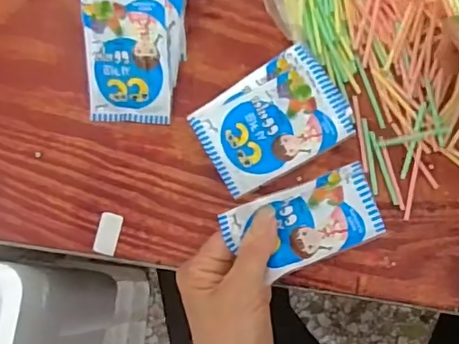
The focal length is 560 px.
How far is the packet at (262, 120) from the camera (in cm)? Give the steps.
Endpoints: (211, 164), (333, 82)
Physical size ≈ 11.1 cm
Apparent size = √((333 - 211)² + (164 - 82)²) = 147 px
Depth = focal length × physical size / apparent size = 560 × 11.1 / 147 = 42.3 cm
